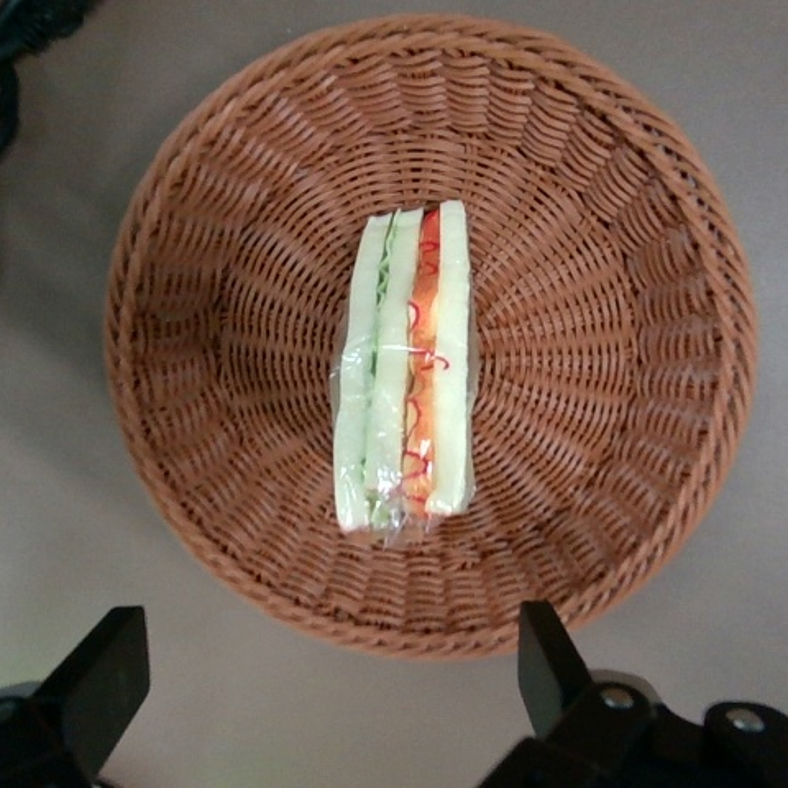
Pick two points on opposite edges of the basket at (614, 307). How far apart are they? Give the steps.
True size ≈ 28.8 cm
Edges: (126, 442), (731, 227)
Size in the image = √((731 - 126)² + (442 - 227)²) = 642 px
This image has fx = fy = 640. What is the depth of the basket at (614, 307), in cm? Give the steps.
Depth = focal length · true size / size in the image = 640 · 28.8 / 642 = 28.7 cm
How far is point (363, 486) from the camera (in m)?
0.228
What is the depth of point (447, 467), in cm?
22.9
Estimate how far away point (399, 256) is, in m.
0.278
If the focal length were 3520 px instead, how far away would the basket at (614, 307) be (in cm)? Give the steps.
Depth = focal length · true size / size in the image = 3520 · 28.8 / 642 = 157.9 cm
